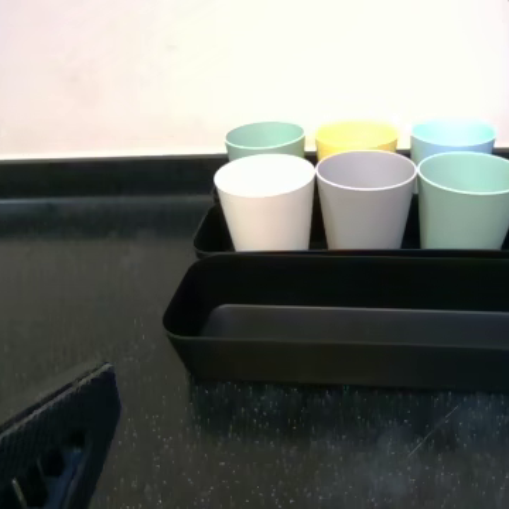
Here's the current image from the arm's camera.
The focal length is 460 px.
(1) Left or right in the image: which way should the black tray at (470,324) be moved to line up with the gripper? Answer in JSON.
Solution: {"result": "left"}
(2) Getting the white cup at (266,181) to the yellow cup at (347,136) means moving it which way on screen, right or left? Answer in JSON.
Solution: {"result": "right"}
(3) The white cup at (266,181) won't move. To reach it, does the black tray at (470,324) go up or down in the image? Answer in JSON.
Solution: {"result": "up"}
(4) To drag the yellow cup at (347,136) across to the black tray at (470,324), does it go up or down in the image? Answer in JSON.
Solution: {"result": "down"}
